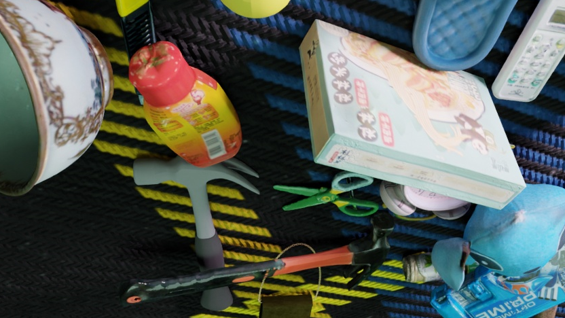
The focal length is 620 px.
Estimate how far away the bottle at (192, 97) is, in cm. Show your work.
Opposite edges: (140, 48), (229, 158)
Actual size across the view: about 12.8 cm
Size in pixels = sqrt((229 - 140)^2 + (158 - 48)^2) = 141 px
Depth = focal length * actual size / size in pixels = 620 * 12.8 / 141 = 56.3 cm
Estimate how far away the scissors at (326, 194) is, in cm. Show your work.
Opposite edges: (273, 186), (379, 207)
Actual size across the view: about 12.3 cm
Size in pixels = sqrt((379 - 273)^2 + (207 - 186)^2) = 108 px
Depth = focal length * actual size / size in pixels = 620 * 12.3 / 108 = 70.6 cm
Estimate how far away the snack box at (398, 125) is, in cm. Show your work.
Opposite edges: (311, 25), (524, 186)
Actual size across the view: about 23.8 cm
Size in pixels = sqrt((524 - 311)^2 + (186 - 25)^2) = 267 px
Depth = focal length * actual size / size in pixels = 620 * 23.8 / 267 = 55.3 cm
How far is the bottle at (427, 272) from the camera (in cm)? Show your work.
Opposite edges: (404, 276), (478, 264)
Actual size across the view: about 10.3 cm
Size in pixels = sqrt((478 - 404)^2 + (276 - 264)^2) = 75 px
Depth = focal length * actual size / size in pixels = 620 * 10.3 / 75 = 85.1 cm
